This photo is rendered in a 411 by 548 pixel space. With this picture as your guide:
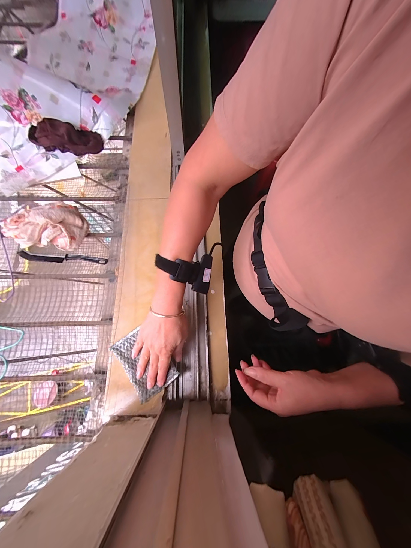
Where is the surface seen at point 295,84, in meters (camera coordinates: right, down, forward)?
(0.070, -0.147, 0.153)

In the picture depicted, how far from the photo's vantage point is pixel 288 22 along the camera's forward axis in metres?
0.138

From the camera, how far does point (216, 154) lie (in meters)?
0.231

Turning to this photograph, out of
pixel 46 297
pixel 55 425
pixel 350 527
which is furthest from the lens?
pixel 46 297

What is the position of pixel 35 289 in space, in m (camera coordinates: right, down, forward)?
(-0.400, 0.036, 0.463)

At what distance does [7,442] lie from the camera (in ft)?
1.223

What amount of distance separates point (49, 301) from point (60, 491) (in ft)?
1.200

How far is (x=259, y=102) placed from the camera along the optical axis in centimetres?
17.3

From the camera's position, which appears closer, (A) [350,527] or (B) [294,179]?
(B) [294,179]

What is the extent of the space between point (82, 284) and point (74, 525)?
15.43 inches

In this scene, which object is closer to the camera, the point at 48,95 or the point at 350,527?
the point at 350,527

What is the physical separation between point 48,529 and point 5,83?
81.6 centimetres

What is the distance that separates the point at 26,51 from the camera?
61.2 cm

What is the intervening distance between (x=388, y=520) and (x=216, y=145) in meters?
0.794

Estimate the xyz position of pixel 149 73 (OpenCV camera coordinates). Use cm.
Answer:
(-19.4, -69.6, 68.2)

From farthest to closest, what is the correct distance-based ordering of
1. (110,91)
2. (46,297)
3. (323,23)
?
1. (110,91)
2. (46,297)
3. (323,23)

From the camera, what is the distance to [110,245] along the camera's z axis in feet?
1.631

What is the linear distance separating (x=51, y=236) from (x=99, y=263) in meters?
0.118

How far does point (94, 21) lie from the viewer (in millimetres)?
650

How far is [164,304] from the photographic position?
1.087ft

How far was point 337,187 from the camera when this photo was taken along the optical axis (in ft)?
0.535

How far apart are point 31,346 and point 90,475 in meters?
0.328

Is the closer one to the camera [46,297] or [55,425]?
[55,425]
